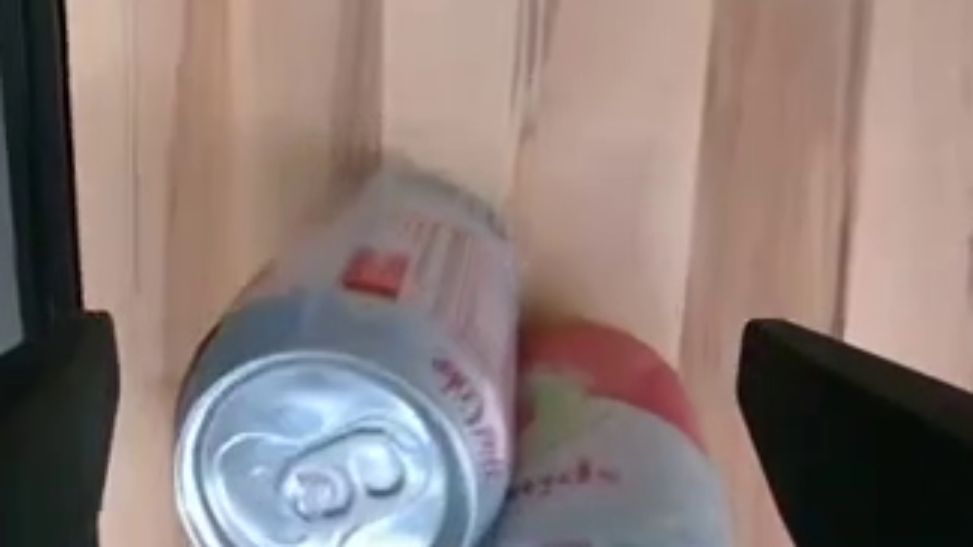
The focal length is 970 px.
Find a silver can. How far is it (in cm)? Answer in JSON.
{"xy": [352, 371], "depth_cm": 17.2}
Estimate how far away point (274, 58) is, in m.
0.280
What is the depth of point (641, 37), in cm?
26.1
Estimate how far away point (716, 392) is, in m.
0.280
